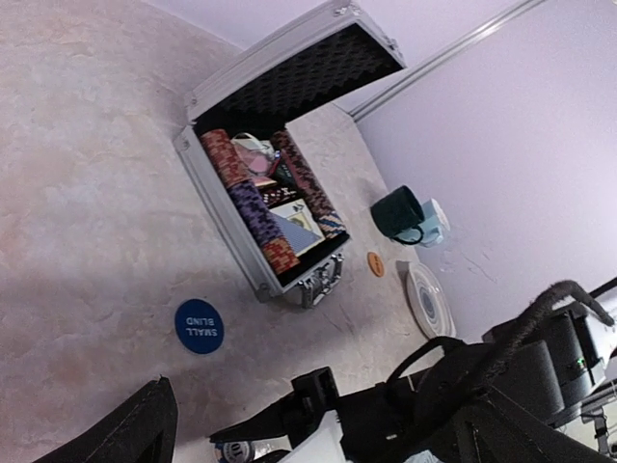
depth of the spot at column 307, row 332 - 38.4cm
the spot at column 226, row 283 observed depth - 32.6cm
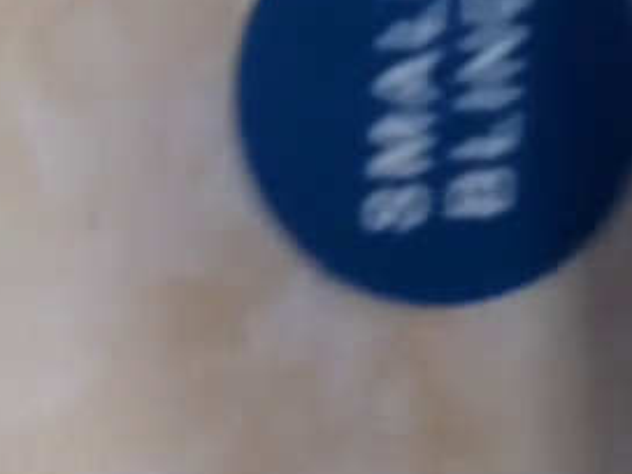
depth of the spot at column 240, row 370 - 14.0cm
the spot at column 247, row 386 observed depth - 14.0cm
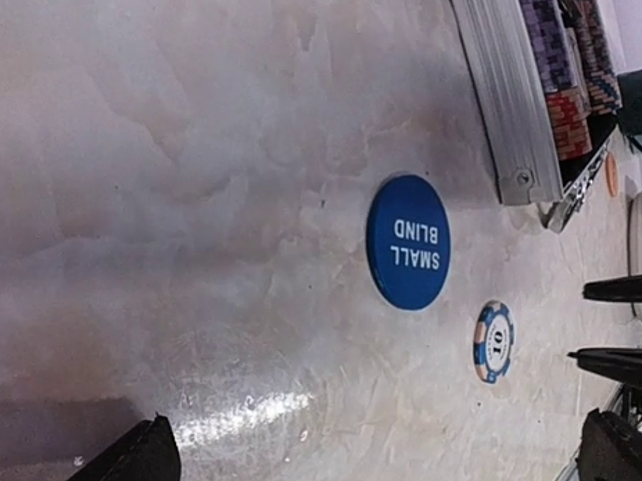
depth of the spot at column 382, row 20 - 17.0cm
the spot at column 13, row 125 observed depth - 8.3cm
